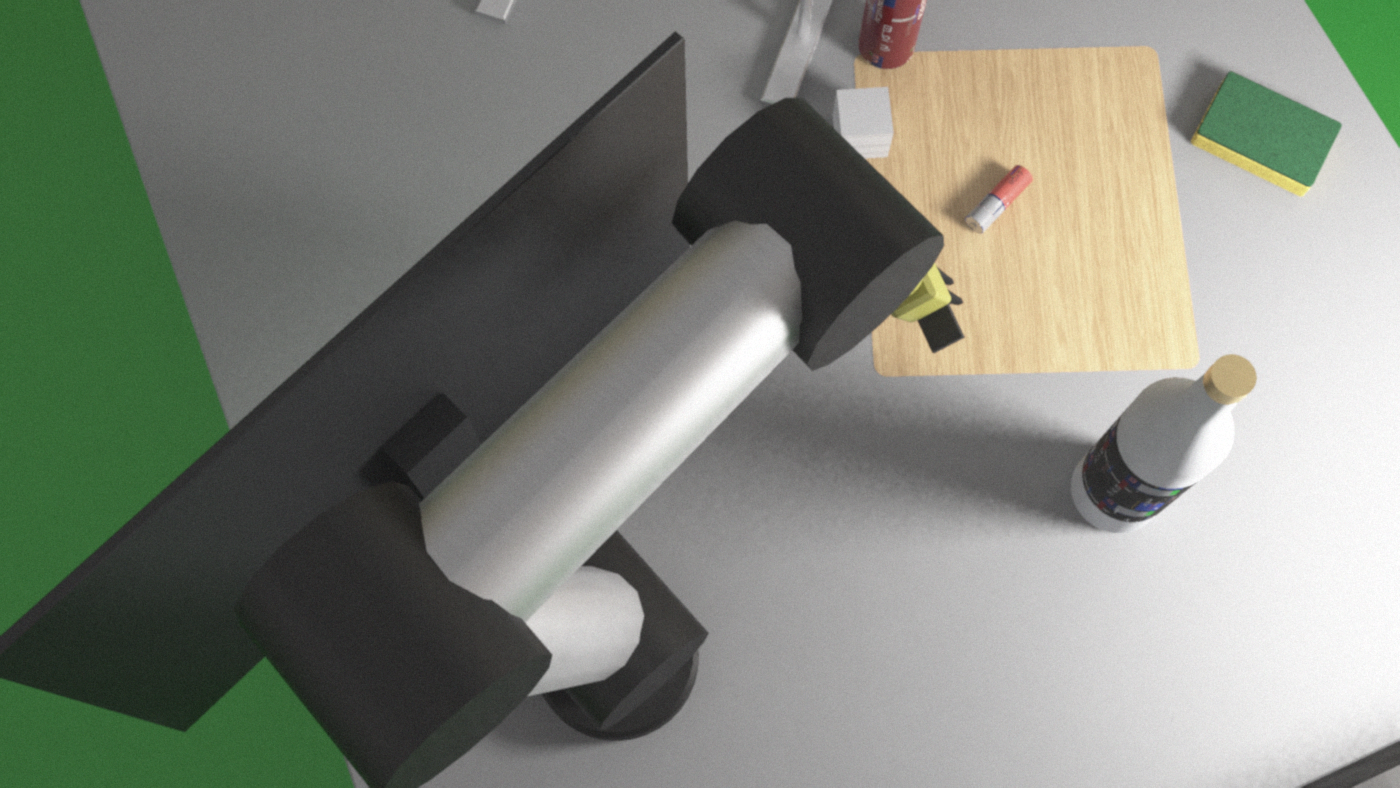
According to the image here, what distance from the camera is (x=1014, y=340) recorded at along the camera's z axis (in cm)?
131.9

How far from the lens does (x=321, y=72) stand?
4.610 ft

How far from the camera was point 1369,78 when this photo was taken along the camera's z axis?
211.1cm

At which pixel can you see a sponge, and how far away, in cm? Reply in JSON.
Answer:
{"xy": [1266, 134], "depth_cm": 135.3}

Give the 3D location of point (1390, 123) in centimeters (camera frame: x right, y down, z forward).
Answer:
(96.2, -37.7, 208.9)

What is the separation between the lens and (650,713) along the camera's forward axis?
3.890 ft

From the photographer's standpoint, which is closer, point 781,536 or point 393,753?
point 393,753

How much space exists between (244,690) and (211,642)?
0.888 meters

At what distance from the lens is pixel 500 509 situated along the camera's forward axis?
70.2 centimetres

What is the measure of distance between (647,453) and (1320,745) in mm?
754

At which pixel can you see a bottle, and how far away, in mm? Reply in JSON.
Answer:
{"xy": [1160, 446], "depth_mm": 1077}

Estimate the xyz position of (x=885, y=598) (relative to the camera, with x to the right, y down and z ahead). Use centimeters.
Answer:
(15.5, 17.0, 124.9)

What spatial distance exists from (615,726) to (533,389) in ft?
0.899

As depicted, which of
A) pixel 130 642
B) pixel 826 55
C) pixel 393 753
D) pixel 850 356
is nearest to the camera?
pixel 393 753

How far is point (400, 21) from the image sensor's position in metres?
1.422

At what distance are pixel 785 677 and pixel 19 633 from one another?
62.0cm

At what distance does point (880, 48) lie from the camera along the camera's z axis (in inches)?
53.83

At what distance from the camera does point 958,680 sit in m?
1.227

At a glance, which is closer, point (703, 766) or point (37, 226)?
point (703, 766)
